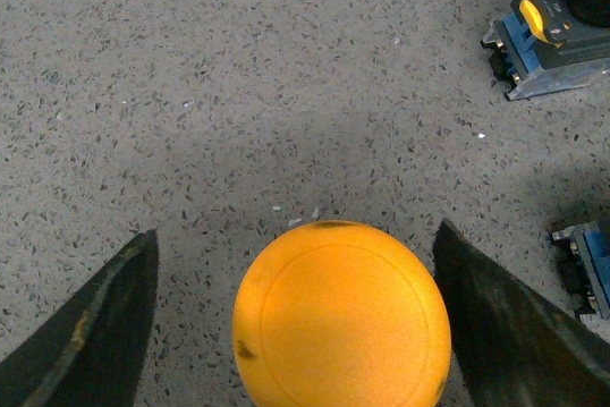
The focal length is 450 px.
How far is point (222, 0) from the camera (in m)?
0.198
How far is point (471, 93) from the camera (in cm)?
17.6
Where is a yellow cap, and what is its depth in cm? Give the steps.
Location: (341, 320)
Edges: (234, 316), (447, 316)
Size in the image = 447 - 234 = 213 px
Real size ≈ 3.6 cm
Distance = focal length * real size / size in the image = 450 * 3.6 / 213 = 7.6 cm
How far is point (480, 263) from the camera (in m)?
0.084
